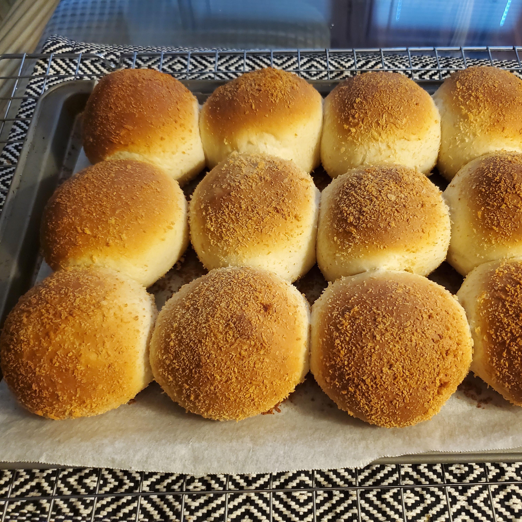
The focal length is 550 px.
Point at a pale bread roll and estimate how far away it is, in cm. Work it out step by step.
Location: (78, 344)
Opposite edges: (14, 394), (145, 291)
Size in the image = sqrt((145 - 14)^2 + (394 - 291)^2) = 167 px
Actual size: about 8.5 cm
Depth = focal length * actual size / size in the image = 550 * 8.5 / 167 = 28.0 cm
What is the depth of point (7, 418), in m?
0.289
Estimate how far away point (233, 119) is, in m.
0.351
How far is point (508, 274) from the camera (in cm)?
29.8
